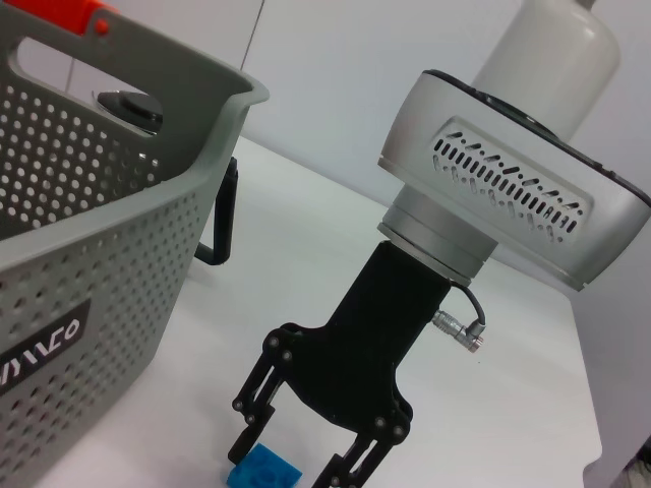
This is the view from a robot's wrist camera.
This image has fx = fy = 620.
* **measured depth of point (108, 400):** 33.2 cm
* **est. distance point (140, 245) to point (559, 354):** 55.0 cm
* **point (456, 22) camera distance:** 84.4 cm
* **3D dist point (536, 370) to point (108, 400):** 44.6 cm
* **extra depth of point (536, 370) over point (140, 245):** 35.5 cm
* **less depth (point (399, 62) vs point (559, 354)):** point (559, 354)
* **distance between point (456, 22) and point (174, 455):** 70.3 cm
